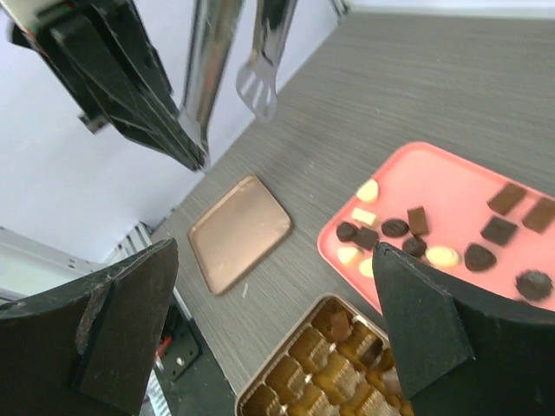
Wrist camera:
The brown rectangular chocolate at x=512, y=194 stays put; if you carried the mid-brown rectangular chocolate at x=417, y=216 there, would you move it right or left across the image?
right
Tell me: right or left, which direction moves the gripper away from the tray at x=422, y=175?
left
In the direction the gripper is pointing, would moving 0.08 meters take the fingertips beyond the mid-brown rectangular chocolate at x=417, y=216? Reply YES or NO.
NO.
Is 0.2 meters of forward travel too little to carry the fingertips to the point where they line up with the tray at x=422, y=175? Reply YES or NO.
YES.
